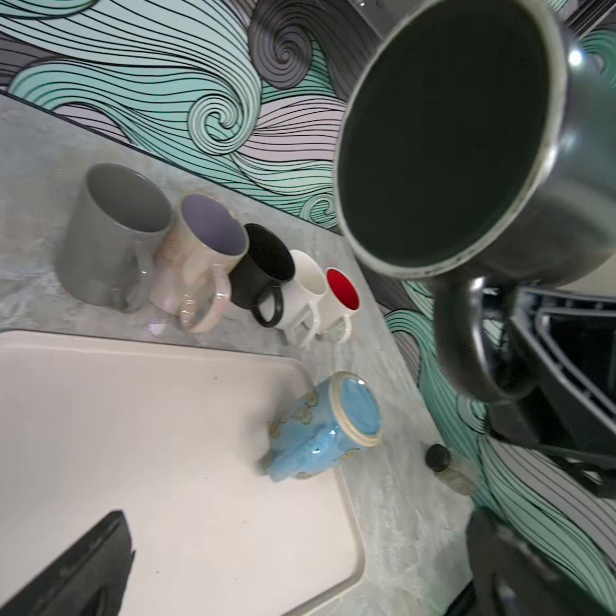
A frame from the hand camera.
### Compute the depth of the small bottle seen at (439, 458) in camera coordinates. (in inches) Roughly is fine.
The camera is 24 inches from the small bottle seen at (439, 458).

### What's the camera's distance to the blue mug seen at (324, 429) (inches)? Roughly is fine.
Maybe 14 inches.

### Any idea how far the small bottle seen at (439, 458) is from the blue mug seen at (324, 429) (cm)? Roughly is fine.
Around 35 centimetres, point to point.

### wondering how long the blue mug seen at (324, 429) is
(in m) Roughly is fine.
Somewhere around 0.14 metres.

